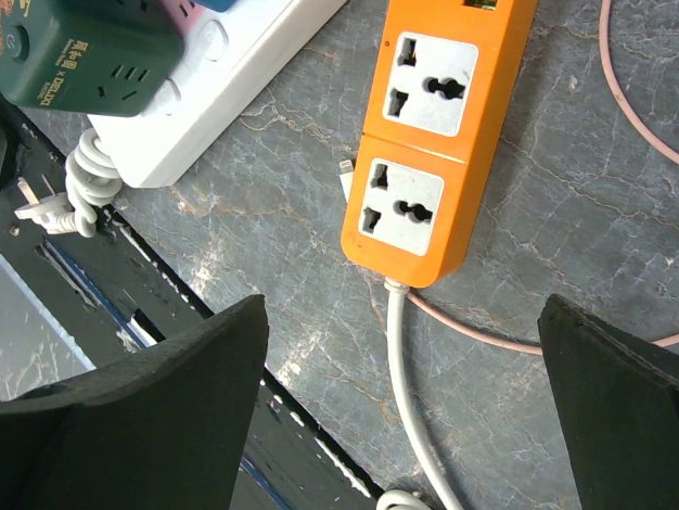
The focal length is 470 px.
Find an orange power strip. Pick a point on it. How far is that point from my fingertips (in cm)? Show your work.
Where the fingertips would meet: pixel (403, 304), depth ≈ 15.0 cm
Orange power strip: pixel (457, 32), depth ≈ 17.2 cm
Ahead = object depth - fingertip depth = 17.2 - 15.0 = 2.2 cm
Right of the fingertips ≈ 1.9 cm
Down from the fingertips ≈ -9.7 cm
Total distance = sqrt(ahead^2 + right^2 + down^2) = sqrt(2.2^2 + 1.9^2 + (-9.7)^2) = 10.1 cm
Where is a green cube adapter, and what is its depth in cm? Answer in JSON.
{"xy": [80, 48], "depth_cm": 18.9}
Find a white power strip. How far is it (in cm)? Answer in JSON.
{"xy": [243, 42], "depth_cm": 21.4}
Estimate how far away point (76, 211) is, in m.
0.303
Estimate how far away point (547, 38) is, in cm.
18.8
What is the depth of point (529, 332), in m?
0.213
